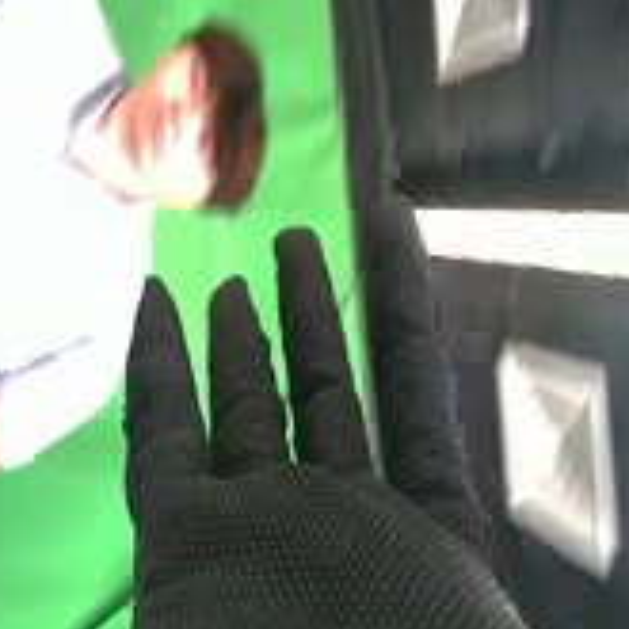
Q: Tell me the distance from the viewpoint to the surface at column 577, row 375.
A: About 1813 millimeters
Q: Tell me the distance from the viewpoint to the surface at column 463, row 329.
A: About 2257 millimeters
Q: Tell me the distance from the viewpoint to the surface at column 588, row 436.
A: About 1820 millimeters
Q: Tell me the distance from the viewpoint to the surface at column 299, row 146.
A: About 1349 millimeters
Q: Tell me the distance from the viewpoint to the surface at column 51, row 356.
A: About 716 millimeters
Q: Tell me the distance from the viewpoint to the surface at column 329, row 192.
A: About 1414 millimeters
